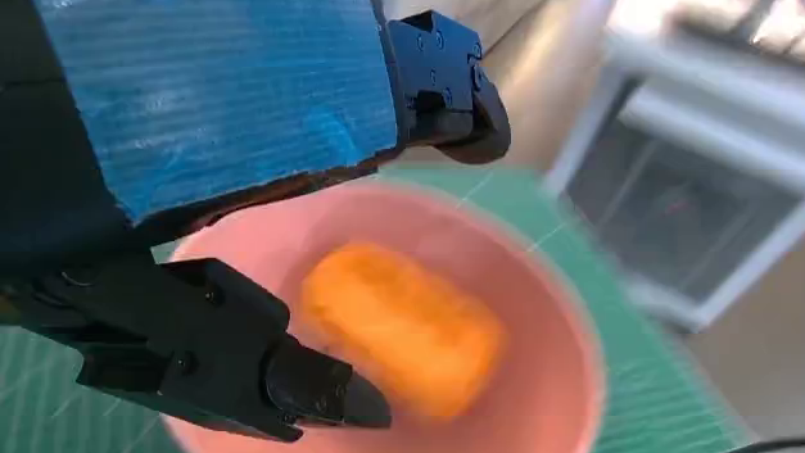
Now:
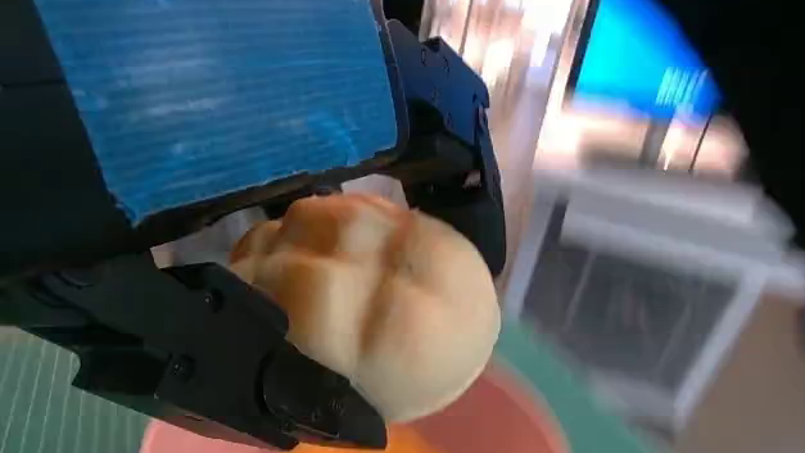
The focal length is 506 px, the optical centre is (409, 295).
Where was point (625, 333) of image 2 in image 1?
[668, 232]
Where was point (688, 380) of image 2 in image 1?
[722, 288]
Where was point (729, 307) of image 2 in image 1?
[788, 218]
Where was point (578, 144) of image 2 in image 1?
[663, 9]
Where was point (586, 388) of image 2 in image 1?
[619, 287]
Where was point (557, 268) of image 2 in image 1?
[609, 155]
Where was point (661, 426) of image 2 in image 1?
[683, 330]
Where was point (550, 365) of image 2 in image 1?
[585, 258]
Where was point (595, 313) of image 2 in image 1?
[639, 208]
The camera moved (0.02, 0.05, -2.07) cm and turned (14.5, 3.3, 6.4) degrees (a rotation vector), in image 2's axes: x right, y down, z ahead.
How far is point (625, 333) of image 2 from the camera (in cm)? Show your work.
Same point in image 1: (668, 232)
Lens distortion: small
Without the rotation = (668, 232) rotated by (-14.5, -3.3, -6.4) degrees = (630, 334)
Parallax in x = 630 - 625 = 5 px, too small to triangulate
Estimated depth ≈ 116.8 cm
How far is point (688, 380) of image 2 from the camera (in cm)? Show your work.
Same point in image 1: (722, 288)
Lens distortion: small
Without the rotation = (722, 288) rotated by (-14.5, -3.3, -6.4) degrees = (693, 383)
Parallax in x = 693 - 688 = 5 px, too small to triangulate
Estimated depth ≈ 118.6 cm
